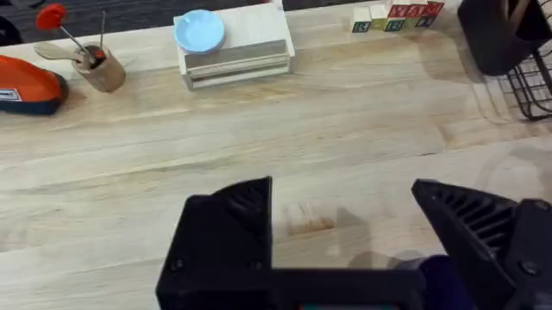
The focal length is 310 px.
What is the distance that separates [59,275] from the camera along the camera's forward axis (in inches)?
17.79

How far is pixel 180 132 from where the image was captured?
52.0 cm

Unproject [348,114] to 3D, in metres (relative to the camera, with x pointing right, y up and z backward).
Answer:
(0.128, 0.073, -0.532)

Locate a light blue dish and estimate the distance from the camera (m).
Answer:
(198, 31), 0.500 m

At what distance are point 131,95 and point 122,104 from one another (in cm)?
2.2

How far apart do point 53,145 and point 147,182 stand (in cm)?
17.1

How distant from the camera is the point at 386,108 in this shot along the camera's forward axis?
537mm

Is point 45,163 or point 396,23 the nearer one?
point 45,163

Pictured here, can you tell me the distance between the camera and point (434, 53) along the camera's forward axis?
571 mm

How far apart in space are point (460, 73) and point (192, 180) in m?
0.50

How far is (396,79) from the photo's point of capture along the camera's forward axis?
55.4 centimetres

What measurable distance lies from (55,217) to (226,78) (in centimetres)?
34.3

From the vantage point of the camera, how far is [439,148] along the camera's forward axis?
516 millimetres

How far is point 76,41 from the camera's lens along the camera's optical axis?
19.11 inches

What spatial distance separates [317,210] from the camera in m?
0.48

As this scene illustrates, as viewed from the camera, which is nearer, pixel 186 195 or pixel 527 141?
pixel 186 195

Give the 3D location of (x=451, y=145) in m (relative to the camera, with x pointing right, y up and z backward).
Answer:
(0.294, 0.020, -0.518)

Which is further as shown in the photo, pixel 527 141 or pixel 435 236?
pixel 527 141
